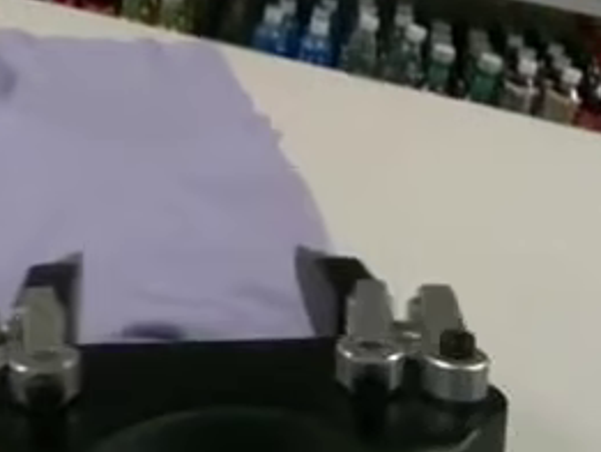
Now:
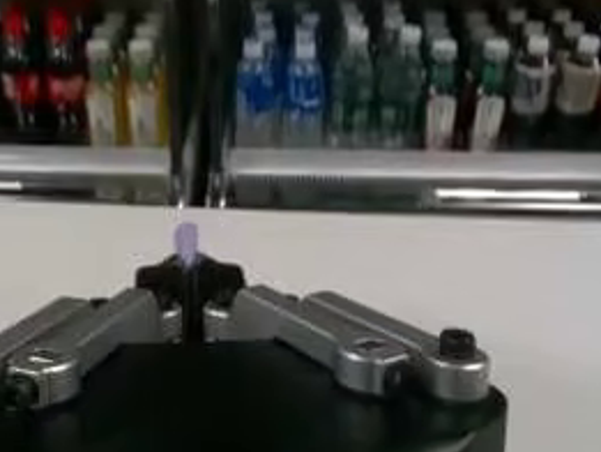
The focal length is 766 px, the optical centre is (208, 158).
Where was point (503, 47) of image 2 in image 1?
[496, 62]
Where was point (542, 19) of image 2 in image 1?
[536, 48]
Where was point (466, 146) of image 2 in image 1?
hidden
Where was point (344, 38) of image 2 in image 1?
[356, 22]
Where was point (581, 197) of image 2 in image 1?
hidden
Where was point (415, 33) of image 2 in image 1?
[420, 32]
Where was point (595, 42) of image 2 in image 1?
[577, 76]
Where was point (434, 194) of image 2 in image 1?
hidden
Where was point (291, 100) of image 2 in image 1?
hidden
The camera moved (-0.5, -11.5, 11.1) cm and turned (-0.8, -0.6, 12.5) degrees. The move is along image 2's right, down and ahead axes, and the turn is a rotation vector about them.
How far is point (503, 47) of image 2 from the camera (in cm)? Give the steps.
Match in image 1: (496, 62)
Lens distortion: small
Corrected for the turn = (496, 62) rotated by (0.8, 0.6, -12.5) degrees = (477, -11)
Shift in y = -11 - 47 = -58 px
Pixels from centre = -11 - 158 = -169 px
Depth = (focal length * move down - pixels from centre * move ahead) / shift = (766 * (-11.5) - (-169) * 11.1) / (-58) = (-8809 - (-1875.9)) / (-58) = -6933.1 / (-58) = 119.5 cm
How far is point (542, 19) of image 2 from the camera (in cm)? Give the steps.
Match in image 1: (536, 48)
Lens distortion: small
Corrected for the turn = (536, 48) rotated by (0.8, 0.6, -12.5) degrees = (513, -33)
Shift in y = -33 - 19 = -52 px
Pixels from centre = -33 - 158 = -191 px
Depth = (focal length * move down - pixels from centre * move ahead) / shift = (766 * (-11.5) - (-191) * 11.1) / (-52) = (-8809 - (-2120.1)) / (-52) = -6688.9 / (-52) = 128.6 cm
